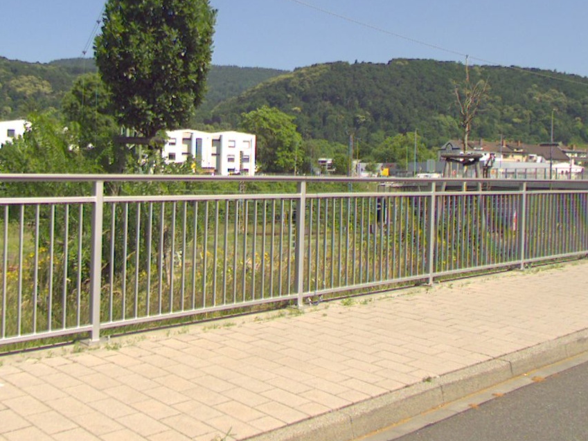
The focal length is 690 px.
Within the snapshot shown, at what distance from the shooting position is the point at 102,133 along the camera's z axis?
25.7 feet

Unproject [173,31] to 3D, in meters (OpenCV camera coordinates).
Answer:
(-1.35, -2.03, 7.48)

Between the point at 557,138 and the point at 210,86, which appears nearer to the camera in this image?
the point at 210,86

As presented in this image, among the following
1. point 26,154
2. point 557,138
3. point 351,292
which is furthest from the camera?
point 557,138

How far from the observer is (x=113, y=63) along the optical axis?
301 inches

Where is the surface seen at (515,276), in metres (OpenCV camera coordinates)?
(2.89, 0.71, 9.91)

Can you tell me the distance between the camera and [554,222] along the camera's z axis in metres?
11.6

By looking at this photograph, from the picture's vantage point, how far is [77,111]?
8284mm

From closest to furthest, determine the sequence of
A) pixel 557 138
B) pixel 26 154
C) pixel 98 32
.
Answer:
pixel 26 154 → pixel 98 32 → pixel 557 138

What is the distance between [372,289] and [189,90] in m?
3.42

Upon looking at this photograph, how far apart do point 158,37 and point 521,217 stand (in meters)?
5.99

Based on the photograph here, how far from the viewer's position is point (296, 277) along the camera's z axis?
836 centimetres

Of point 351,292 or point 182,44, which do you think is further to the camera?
point 351,292

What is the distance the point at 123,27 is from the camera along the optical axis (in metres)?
7.58

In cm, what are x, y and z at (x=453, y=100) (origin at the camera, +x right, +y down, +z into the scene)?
(286, -215, 1323)

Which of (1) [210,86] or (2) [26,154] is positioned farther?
(1) [210,86]

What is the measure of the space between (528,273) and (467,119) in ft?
12.9

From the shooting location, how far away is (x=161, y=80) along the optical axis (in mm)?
8346

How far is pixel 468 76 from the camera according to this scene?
1307cm

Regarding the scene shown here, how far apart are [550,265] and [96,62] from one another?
23.9 ft

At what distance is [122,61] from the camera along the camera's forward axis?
25.2 feet

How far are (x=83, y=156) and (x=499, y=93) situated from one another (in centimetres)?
872

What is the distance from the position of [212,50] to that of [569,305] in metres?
4.78
